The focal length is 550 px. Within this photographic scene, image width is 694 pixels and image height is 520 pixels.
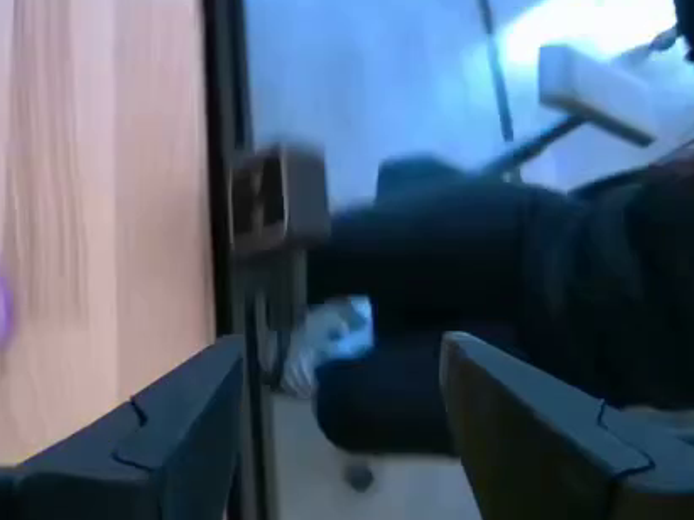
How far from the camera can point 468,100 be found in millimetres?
1869

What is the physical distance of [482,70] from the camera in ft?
6.47

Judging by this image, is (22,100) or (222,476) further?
(22,100)

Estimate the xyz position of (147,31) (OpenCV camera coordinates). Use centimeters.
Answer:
(-10.5, -12.0, 27.6)

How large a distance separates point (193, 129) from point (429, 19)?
1749 mm

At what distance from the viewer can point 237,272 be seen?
27.0cm

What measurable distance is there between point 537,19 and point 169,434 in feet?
8.62

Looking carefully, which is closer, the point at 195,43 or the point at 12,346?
the point at 12,346

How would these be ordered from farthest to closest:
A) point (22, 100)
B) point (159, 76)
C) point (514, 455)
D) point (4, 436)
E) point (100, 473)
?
point (159, 76), point (22, 100), point (4, 436), point (514, 455), point (100, 473)

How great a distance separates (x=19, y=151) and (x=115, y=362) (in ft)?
0.33

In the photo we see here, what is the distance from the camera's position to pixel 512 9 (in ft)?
7.35

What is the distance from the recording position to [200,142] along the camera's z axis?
281mm

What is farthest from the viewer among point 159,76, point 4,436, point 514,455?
point 159,76

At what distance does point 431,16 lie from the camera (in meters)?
1.85

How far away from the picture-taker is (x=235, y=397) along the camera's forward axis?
0.09 meters

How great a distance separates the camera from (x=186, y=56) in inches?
11.36

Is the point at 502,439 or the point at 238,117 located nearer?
the point at 502,439

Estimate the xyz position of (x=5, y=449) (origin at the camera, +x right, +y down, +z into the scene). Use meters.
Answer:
(-0.130, 0.073, 0.192)

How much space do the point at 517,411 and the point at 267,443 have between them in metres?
0.21

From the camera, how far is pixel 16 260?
0.687 feet

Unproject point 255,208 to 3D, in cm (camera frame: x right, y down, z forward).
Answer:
(-4.3, -2.4, 25.2)

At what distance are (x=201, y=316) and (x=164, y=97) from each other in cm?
11.6

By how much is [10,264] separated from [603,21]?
3.17 m
